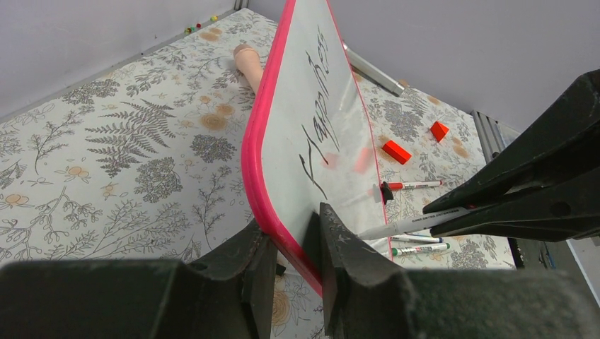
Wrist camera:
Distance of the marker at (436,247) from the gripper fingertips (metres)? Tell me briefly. Close to 0.351 m.
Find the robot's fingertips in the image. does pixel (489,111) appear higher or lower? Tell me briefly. Pixel (489,111) is higher in the image.
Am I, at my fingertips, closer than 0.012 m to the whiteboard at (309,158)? no
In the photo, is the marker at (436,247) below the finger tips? Yes.
